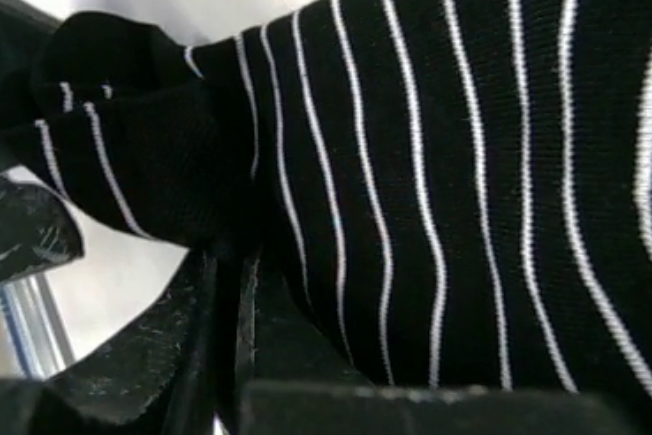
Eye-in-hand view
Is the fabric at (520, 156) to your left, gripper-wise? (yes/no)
No
